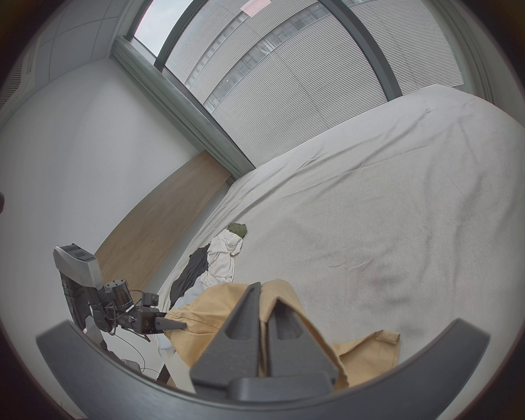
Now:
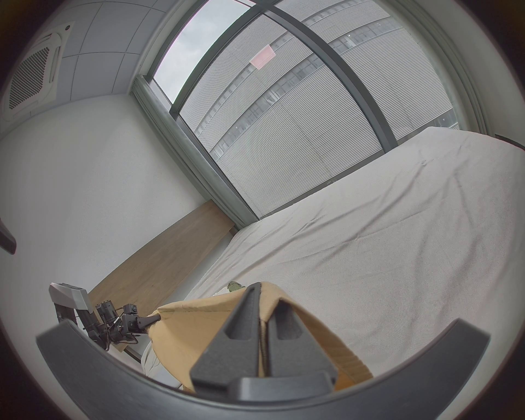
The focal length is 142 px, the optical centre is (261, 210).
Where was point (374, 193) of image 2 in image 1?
[377, 131]
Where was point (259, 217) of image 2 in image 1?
[256, 166]
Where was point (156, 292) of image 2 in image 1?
[157, 247]
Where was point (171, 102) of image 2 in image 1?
[155, 55]
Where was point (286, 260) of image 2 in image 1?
[287, 195]
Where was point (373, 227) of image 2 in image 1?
[376, 157]
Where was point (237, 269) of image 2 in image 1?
[236, 212]
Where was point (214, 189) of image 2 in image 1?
[208, 139]
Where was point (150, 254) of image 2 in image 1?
[147, 210]
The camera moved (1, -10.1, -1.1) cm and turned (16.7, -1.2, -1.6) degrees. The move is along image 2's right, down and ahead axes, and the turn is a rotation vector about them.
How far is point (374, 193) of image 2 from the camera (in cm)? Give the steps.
Match in image 1: (377, 131)
Lens distortion: too large to triangulate
Depth by eye ≈ 51.1 cm
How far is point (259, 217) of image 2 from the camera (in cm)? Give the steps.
Match in image 1: (256, 166)
Lens distortion: small
With the camera's turn undone = (256, 166) rotated by (-16.7, 1.2, 1.6) degrees = (260, 209)
Parallax in y = 209 − 217 = -8 px, too small to triangulate
Depth by eye ≈ 152.3 cm
